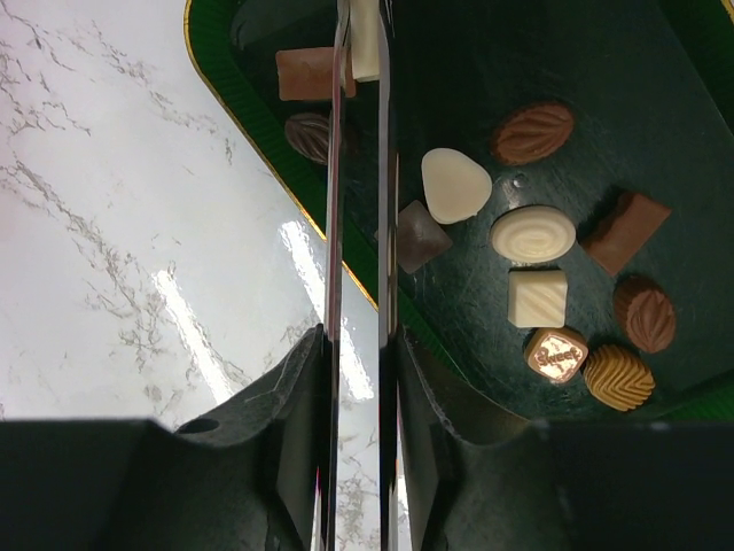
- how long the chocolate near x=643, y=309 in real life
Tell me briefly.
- Best guess, 36mm.
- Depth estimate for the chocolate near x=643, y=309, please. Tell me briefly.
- 205mm, roughly.
